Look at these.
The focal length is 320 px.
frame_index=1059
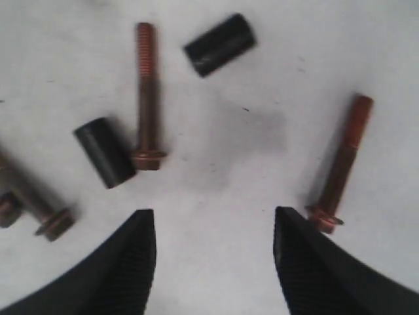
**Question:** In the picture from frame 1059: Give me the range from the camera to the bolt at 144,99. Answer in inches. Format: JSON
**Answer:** {"value_in": 7}

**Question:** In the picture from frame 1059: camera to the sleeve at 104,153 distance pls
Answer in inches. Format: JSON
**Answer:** {"value_in": 6}

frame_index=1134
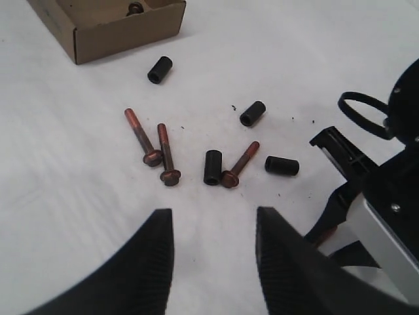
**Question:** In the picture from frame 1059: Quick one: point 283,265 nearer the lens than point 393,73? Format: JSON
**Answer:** {"value": true}

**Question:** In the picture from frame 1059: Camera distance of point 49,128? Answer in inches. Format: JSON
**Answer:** {"value_in": 7}

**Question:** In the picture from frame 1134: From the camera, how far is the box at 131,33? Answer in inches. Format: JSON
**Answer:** {"value_in": 15}

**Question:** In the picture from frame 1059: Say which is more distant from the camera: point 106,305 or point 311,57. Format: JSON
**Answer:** {"value": "point 311,57"}

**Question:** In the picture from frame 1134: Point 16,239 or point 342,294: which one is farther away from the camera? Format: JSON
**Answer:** {"value": "point 16,239"}

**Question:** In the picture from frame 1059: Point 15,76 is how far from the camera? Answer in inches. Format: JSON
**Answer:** {"value_in": 7}

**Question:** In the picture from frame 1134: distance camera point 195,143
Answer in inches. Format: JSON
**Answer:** {"value_in": 14}

